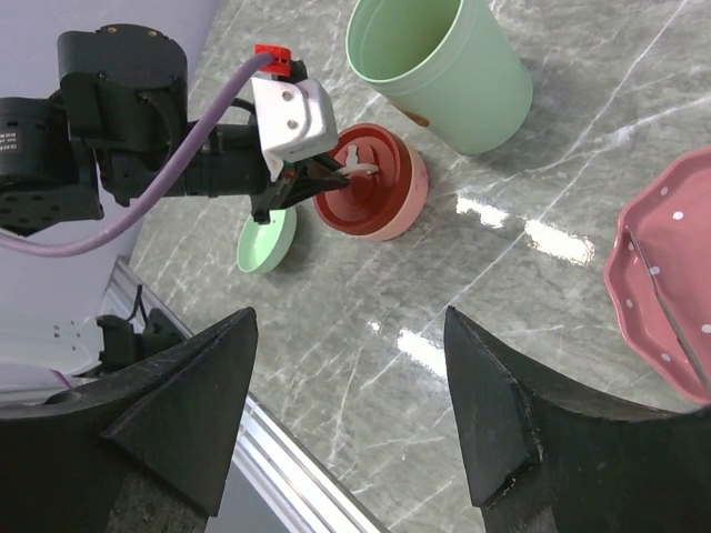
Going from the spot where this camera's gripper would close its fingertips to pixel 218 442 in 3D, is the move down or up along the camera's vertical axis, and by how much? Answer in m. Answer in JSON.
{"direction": "down", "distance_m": 0.027}

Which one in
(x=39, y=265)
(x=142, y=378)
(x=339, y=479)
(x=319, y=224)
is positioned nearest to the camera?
(x=142, y=378)

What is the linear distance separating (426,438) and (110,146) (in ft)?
1.211

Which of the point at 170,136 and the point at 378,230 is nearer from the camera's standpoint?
the point at 170,136

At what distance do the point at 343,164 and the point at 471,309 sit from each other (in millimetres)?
198

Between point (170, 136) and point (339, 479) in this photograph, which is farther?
point (339, 479)

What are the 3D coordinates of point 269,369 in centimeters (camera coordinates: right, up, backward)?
(-12.4, -13.9, -57.6)

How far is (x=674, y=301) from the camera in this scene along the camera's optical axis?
31.9cm

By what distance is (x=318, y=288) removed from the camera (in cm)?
54.5

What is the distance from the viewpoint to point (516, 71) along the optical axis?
378 mm

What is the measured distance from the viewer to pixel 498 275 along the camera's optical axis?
41.1 centimetres

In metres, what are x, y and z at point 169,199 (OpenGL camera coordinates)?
(-0.356, 0.119, -0.797)

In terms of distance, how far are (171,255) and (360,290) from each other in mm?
424

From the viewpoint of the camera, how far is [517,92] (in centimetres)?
38.9

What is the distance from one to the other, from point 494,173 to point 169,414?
399 mm

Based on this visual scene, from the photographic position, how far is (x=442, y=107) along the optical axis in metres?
0.354

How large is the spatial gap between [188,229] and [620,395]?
663 mm

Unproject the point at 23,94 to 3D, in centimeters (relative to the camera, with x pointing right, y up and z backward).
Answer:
(-53.0, 26.4, -67.3)

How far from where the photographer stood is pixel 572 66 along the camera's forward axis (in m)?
0.397

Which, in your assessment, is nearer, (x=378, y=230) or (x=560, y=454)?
(x=560, y=454)

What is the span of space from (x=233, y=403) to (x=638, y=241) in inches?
13.18

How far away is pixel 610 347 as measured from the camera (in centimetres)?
34.7

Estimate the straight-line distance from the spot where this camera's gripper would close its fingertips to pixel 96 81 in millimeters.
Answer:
215

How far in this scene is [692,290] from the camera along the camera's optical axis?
31.3 centimetres

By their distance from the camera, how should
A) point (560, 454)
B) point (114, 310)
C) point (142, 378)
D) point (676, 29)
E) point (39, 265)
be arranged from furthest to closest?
1. point (114, 310)
2. point (39, 265)
3. point (676, 29)
4. point (142, 378)
5. point (560, 454)

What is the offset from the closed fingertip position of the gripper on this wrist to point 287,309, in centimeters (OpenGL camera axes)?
(-9.5, -4.1, -42.4)

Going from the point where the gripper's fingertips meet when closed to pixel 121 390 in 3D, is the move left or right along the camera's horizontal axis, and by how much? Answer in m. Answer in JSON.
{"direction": "left", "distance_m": 0.039}
